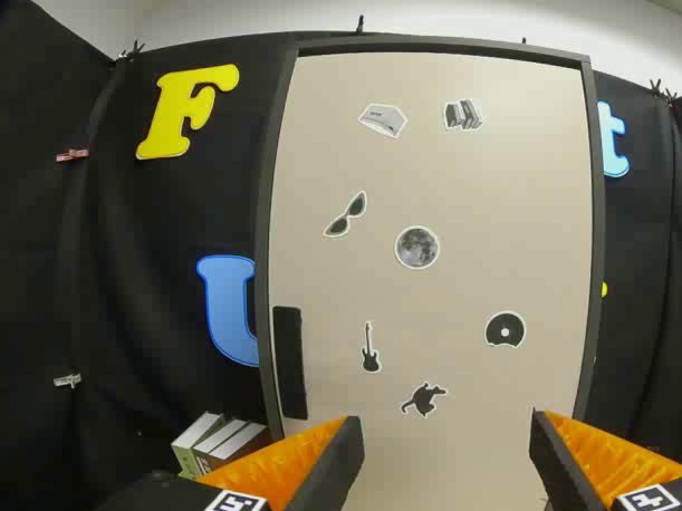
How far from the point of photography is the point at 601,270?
34.9 cm

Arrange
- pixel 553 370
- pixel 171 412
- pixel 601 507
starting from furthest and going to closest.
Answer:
pixel 171 412 → pixel 553 370 → pixel 601 507

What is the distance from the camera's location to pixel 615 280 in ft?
2.988

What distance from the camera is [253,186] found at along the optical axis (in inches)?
35.90

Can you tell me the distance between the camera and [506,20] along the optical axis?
0.903 meters

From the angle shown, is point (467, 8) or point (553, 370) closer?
point (553, 370)

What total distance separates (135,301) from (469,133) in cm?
94.2

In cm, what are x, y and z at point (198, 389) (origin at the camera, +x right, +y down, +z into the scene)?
(-41.7, 40.3, 89.4)

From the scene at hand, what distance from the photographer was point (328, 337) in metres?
0.410

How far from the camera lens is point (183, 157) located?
93.5 centimetres

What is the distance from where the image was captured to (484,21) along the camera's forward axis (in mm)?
910

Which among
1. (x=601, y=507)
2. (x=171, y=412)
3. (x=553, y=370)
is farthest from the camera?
(x=171, y=412)

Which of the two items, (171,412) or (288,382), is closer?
(288,382)

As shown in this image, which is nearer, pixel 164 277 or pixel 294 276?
pixel 294 276

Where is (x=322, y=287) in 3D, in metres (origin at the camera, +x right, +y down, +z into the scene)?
(-0.022, 0.040, 0.412)

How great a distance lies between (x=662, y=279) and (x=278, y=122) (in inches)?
49.31

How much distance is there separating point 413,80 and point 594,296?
0.376 m

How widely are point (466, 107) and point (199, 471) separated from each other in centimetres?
77.2

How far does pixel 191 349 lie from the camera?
90.0cm

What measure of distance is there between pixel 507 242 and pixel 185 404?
0.955 m

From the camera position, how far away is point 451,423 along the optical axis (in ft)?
1.248

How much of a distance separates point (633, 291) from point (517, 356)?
900 mm

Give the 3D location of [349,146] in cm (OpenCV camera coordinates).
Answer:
(0.5, -14.4, 41.1)
